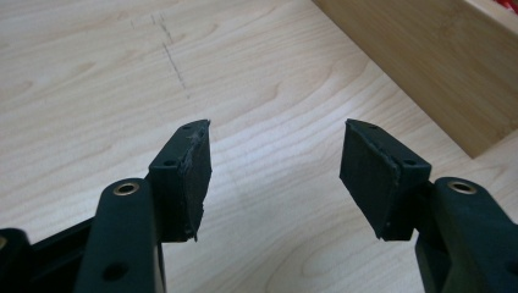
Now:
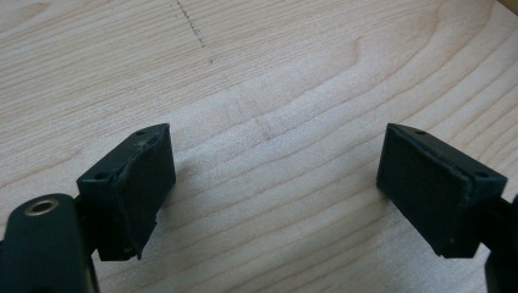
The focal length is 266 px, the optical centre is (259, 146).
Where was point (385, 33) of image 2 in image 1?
[296, 79]
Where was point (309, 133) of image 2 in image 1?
[240, 137]
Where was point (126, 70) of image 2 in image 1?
[138, 101]
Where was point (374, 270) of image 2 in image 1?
[265, 208]
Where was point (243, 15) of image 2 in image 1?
[211, 69]
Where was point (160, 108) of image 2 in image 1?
[156, 123]
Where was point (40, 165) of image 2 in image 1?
[89, 153]
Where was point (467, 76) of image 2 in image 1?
[341, 105]
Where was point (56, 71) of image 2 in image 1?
[98, 102]
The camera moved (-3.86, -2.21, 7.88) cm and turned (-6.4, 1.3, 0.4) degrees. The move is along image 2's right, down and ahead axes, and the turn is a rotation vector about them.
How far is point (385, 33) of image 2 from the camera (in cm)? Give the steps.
In image 1: (296, 79)
Lens distortion: small
With the camera's turn undone = (296, 79) rotated by (6.4, -1.3, -0.4) degrees = (290, 46)
Disparity in x = 290 - 385 = -95 px
Pixels from centre = 290 - 259 = 31 px
Depth = (focal length · move right - pixels from centre · move ahead) / disparity = (266 · (-3.86) - 31 · 7.88) / (-95) = (-1026.76 - 244.28) / (-95) = -1271.04 / (-95) = 13.4 cm
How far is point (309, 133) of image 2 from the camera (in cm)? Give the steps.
In image 1: (240, 137)
Lens distortion: small
With the camera's turn undone = (240, 137) rotated by (6.4, -1.3, -0.4) degrees = (234, 107)
Disparity in x = 234 - 309 = -75 px
Pixels from centre = 234 - 259 = -25 px
Depth = (focal length · move right - pixels from centre · move ahead) / disparity = (266 · (-3.86) - (-25) · 7.88) / (-75) = (-1026.76 - (-197)) / (-75) = -829.76 / (-75) = 11.1 cm
